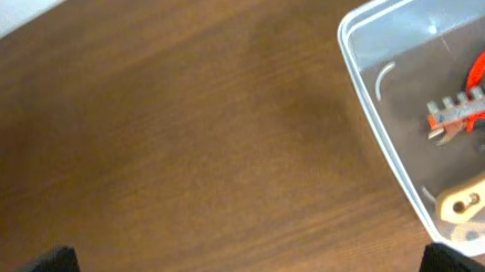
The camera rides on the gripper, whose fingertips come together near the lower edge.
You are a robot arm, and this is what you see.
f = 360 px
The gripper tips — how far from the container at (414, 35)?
Approximately 30.3 centimeters.
